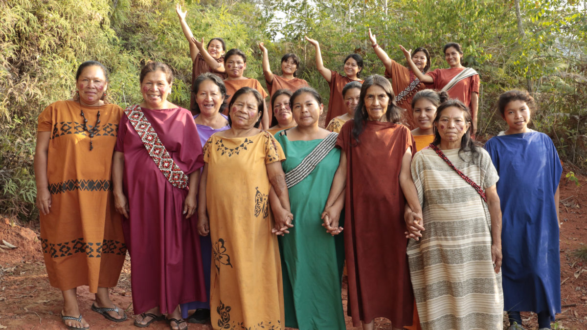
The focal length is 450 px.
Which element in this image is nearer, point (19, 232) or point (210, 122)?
point (210, 122)

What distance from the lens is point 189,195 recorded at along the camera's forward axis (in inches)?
123

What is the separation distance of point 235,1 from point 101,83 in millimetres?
11862

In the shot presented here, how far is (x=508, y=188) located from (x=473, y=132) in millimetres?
529

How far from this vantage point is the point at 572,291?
400 centimetres

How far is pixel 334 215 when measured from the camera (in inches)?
112

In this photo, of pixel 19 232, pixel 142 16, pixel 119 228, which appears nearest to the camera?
pixel 119 228

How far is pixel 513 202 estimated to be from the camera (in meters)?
3.06

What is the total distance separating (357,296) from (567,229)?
3929 mm

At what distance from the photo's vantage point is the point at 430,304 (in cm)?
276

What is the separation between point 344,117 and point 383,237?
1574 millimetres

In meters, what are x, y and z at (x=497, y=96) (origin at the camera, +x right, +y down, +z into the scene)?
(3.55, -1.20, 7.81)

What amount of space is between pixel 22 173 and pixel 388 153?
170 inches

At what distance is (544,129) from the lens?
22.3 feet

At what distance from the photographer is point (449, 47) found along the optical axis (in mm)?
5418

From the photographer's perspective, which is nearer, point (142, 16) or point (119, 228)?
point (119, 228)

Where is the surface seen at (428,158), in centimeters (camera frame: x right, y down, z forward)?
(85, -4, 284)

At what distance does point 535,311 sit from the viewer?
3.03 m

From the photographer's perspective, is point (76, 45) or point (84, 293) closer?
point (84, 293)

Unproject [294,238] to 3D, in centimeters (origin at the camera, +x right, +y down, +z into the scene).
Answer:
(0, 48, 292)

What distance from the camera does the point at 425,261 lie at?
111 inches

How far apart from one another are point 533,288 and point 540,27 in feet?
15.7

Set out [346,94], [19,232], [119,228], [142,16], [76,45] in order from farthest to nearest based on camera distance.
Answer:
[142,16] > [76,45] > [19,232] > [346,94] > [119,228]
